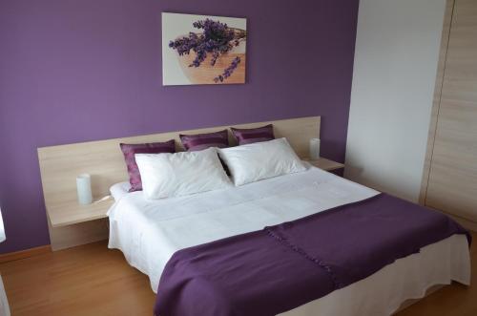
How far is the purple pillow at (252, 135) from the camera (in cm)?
342.2
